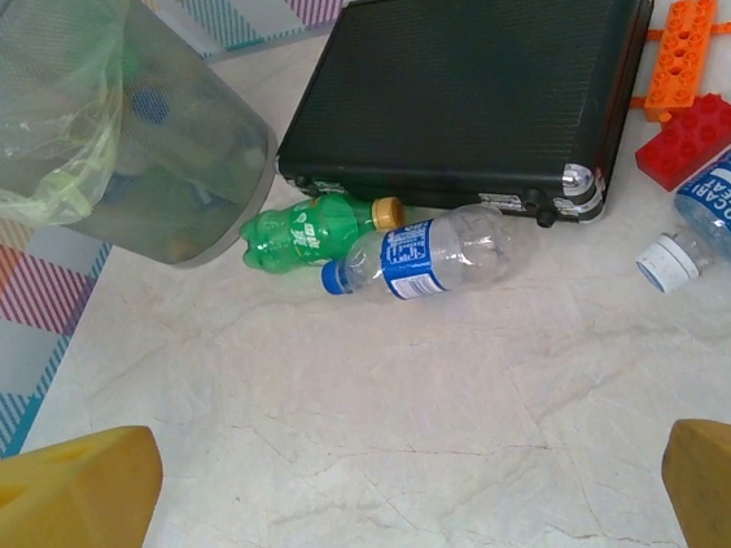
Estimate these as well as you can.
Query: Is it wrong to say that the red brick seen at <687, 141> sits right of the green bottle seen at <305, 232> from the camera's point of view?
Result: no
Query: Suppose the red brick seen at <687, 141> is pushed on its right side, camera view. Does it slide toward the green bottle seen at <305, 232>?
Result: yes
